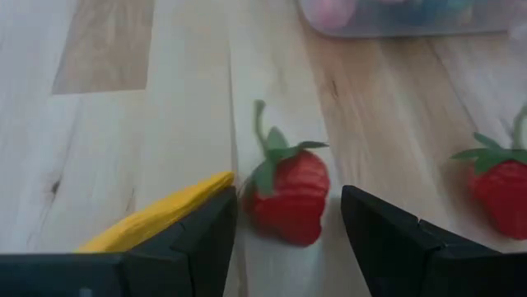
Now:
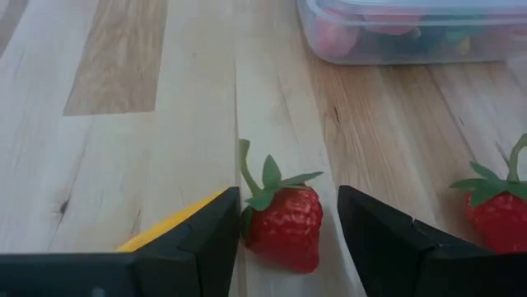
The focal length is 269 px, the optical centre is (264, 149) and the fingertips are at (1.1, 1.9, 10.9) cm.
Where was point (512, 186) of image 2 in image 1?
[516, 154]
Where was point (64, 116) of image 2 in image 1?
[53, 95]
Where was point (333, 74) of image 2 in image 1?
[331, 48]
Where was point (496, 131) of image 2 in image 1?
[498, 102]
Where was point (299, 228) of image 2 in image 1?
[304, 197]
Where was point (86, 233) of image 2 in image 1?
[79, 213]
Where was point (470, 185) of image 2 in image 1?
[472, 154]
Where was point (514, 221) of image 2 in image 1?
[519, 187]
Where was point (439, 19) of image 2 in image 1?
out of view
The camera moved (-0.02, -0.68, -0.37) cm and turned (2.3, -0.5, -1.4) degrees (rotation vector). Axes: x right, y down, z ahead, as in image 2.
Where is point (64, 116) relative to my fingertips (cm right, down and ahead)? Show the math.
Match in image 1: (53, 95)
Lens distortion: small
With the camera's turn undone = (53, 95) rotated by (-2.3, 0.5, 1.4) degrees = (60, 101)
Parallax in y = 101 - 116 = -15 px
Pixels from centre = 101 - 149 = -48 px
Depth = (focal length * move down - pixels from centre * move ahead) / parallax = (269 * (-0.68) - (-48) * (-0.37)) / (-15) = (-182.92 - 17.76) / (-15) = -200.68 / (-15) = 13.4 cm
Right of the camera = (x - centre x) * depth / focal length = (64 - 264) * 13.4 / 269 = -10.0 cm
Down from the camera = (y - centre y) * depth / focal length = (116 - 149) * 13.4 / 269 = -1.6 cm
From the fingertips = (right, down, depth) - fingertips = (-10.0, -1.6, 13.4) - (1.1, 1.9, 10.9) = (-11.1, -3.5, 2.5) cm
Is that point where the fingertips would close? no
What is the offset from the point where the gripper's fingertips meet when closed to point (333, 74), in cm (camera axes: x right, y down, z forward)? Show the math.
Match in image 1: (331, 48)
Lens distortion: small, but the shift is too small to rely on once the turn is undone
Estimated depth: about 16.0 cm
Right of the camera = (x - centre x) * depth / focal length = (333 - 264) * 16.0 / 269 = 4.1 cm
Down from the camera = (y - centre y) * depth / focal length = (74 - 149) * 16.0 / 269 = -4.5 cm
From the fingertips = (right, down, depth) - fingertips = (4.1, -4.5, 16.0) - (1.1, 1.9, 10.9) = (3.0, -6.4, 5.1) cm
Is that point where the fingertips would close? no
